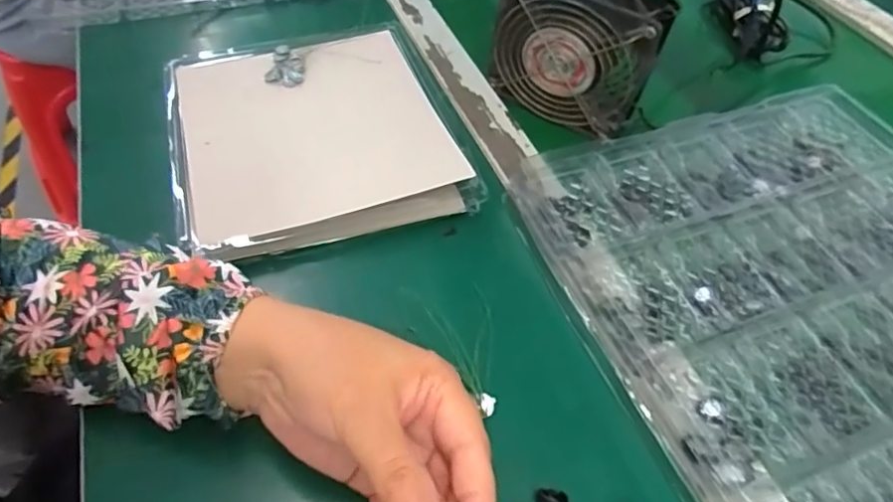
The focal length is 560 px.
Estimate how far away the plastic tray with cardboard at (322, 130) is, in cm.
43.5
